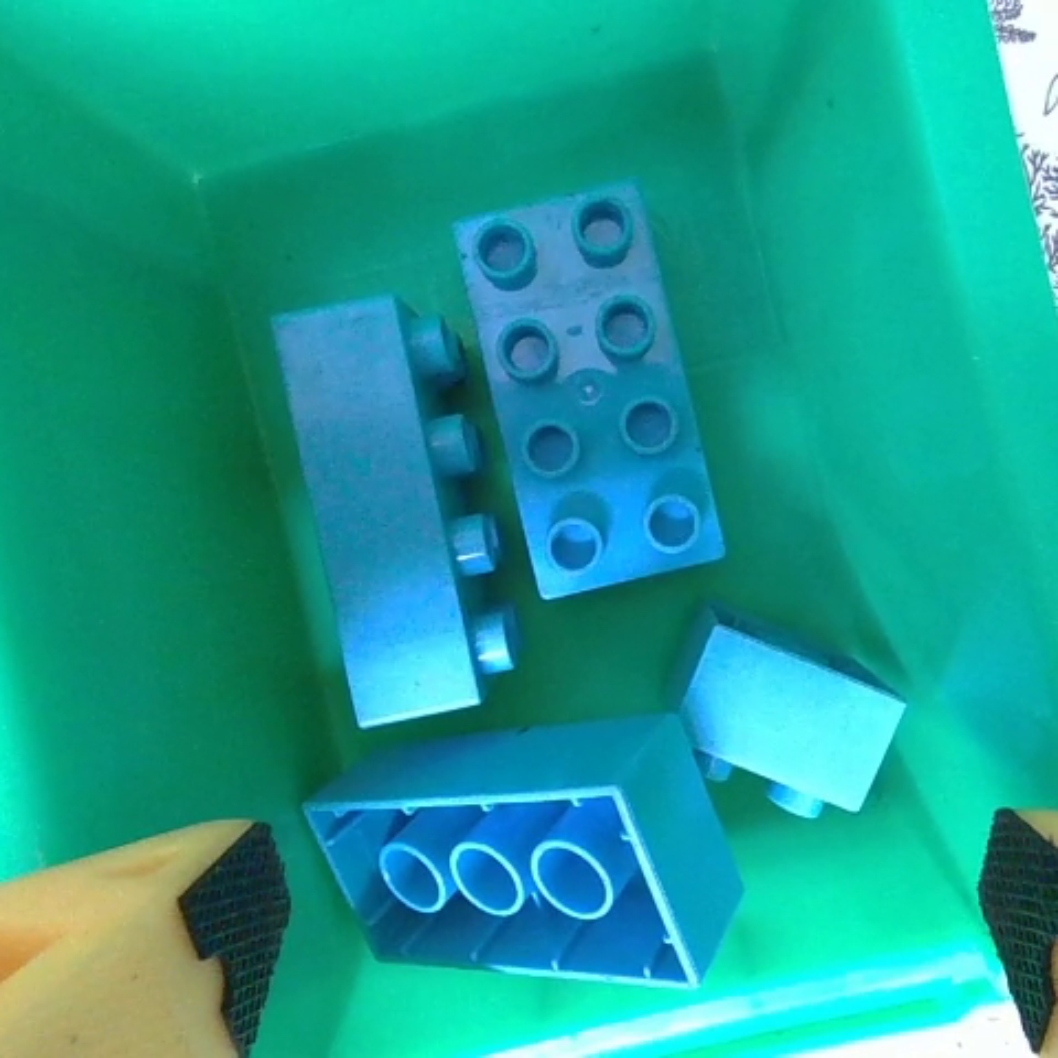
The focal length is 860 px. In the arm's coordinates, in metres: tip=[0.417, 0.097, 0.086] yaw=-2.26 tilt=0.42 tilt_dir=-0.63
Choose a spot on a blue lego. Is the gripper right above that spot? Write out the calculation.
Blue lego: pixel (532, 849)
Spot straight below the gripper: (636, 805)
Gap right in the picture ≈ -0.013 m
Gap up in the picture ≈ -0.007 m
Picture right, in the arm's axes = (cos(yaw), sin(yaw)) = (cos(-2.26), sin(-2.26)) = (-0.636, -0.772)
Picture up, in the arm's axes = (-sin(yaw), cos(yaw)) = (0.772, -0.636)
Move = gap right × picture right + gap up × picture up = -0.013 × (-0.636, -0.772) + (-0.007) × (0.772, -0.636) = (0.003, 0.014) m
Goal = tip + move = (0.417, 0.097) + (0.003, 0.014) = (0.420, 0.111) m
Length of the move = √(0.003² + 0.014²) = 0.014 m
Lined up (within 0.02 m)? 0.014 < 0.02, so yes
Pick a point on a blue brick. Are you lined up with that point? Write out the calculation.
Blue brick: pixel (369, 364)
Spot straight below the gripper: (636, 805)
Gap right in the picture ≈ -0.039 m
Gap up in the picture ≈ 0.060 m
Picture right, in the arm's axes = (cos(yaw), sin(yaw)) = (cos(-2.26), sin(-2.26)) = (-0.636, -0.772)
Picture up, in the arm's axes = (-sin(yaw), cos(yaw)) = (0.772, -0.636)
Move = gap right × picture right + gap up × picture up = -0.039 × (-0.636, -0.772) + 0.060 × (0.772, -0.636) = (0.071, -0.008) m
Goal = tip + move = (0.417, 0.097) + (0.071, -0.008) = (0.488, 0.089) m
Length of the move = √(0.071² + (-0.008)²) = 0.071 m
Lined up (within 0.02 m)? 0.071 ≥ 0.02, so no
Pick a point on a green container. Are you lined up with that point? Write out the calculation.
Green container: pixel (148, 175)
Spot straight below the gripper: (636, 805)
Gap right in the picture ≈ -0.080 m
Gap up in the picture ≈ 0.096 m
Picture right, in the arm's axes = (cos(yaw), sin(yaw)) = (cos(-2.26), sin(-2.26)) = (-0.636, -0.772)
Picture up, in the arm's axes = (-sin(yaw), cos(yaw)) = (0.772, -0.636)
Move = gap right × picture right + gap up × picture up = -0.080 × (-0.636, -0.772) + 0.096 × (0.772, -0.636) = (0.125, 0.001) m
Goal = tip + move = (0.417, 0.097) + (0.125, 0.001) = (0.542, 0.098) m
Length of the move = √(0.125² + 0.001²) = 0.125 m
Lined up (within 0.02 m)? 0.125 ≥ 0.02, so no
